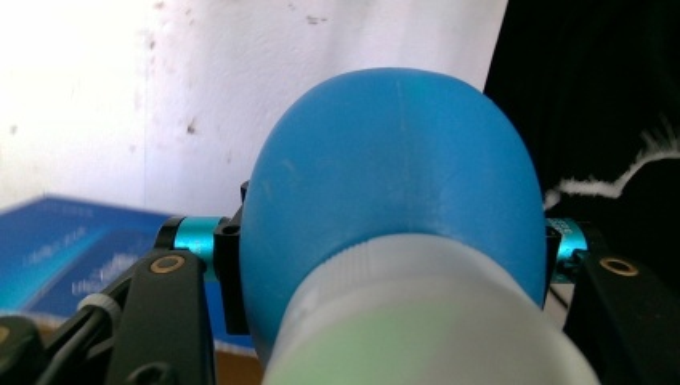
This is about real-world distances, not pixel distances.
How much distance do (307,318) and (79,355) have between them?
0.164ft

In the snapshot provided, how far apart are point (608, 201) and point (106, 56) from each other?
19.56 inches

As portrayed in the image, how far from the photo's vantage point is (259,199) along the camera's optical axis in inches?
3.44

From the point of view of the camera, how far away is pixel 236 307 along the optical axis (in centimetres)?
9.9

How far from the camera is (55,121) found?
0.986 ft

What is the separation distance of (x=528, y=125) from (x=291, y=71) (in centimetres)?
26.4

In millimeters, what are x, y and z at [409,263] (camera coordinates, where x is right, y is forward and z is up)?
(13, 64, -13)

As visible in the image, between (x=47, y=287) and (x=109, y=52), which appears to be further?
(x=109, y=52)

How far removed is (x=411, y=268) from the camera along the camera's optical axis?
0.063 metres

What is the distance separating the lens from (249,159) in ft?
1.052

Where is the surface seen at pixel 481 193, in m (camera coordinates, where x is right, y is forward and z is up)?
(0.033, 0.081, 0.000)

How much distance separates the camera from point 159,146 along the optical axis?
0.312 meters

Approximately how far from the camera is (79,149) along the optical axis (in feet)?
1.013

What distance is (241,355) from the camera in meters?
0.191

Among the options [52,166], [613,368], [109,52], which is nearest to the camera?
[613,368]

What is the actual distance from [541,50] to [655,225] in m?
0.214

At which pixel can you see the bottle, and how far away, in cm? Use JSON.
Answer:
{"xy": [393, 193], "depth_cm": 7.7}

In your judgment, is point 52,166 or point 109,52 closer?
point 109,52
